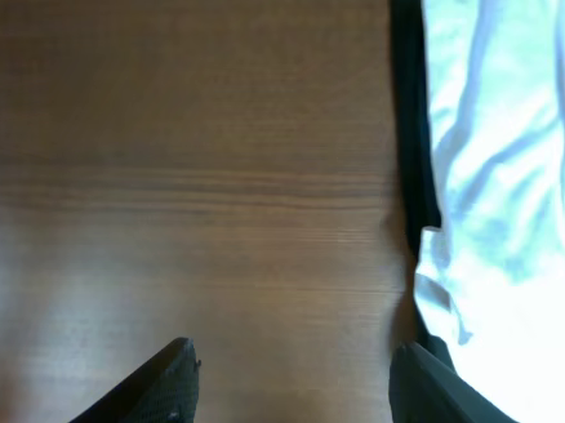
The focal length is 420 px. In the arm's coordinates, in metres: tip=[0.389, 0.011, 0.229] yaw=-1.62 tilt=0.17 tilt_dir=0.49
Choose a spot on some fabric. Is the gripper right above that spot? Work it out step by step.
Fabric: at (561, 288)
Going straight down, the gripper lands at: (322, 166)
Gap right in the image ≈ 0.164 m
Gap up in the image ≈ -0.070 m
Image right, in the arm's axes = (cos(yaw), sin(yaw)) = (cos(-1.62), sin(-1.62)) = (-0.049, -0.999)
Image up, in the arm's axes = (-sin(yaw), cos(yaw)) = (0.999, -0.049)
Move = gap right * image right + gap up * image up = 0.164 * (-0.049, -0.999) + (-0.070) * (0.999, -0.049) = (-0.078, -0.160) m
Target = tip + move = (0.389, 0.011) + (-0.078, -0.160) = (0.311, -0.149) m
Length of the move = sqrt((-0.078)^2 + (-0.160)^2) = 0.178 m
Lined up (within 0.02 m)? 0.178 >= 0.02, so no
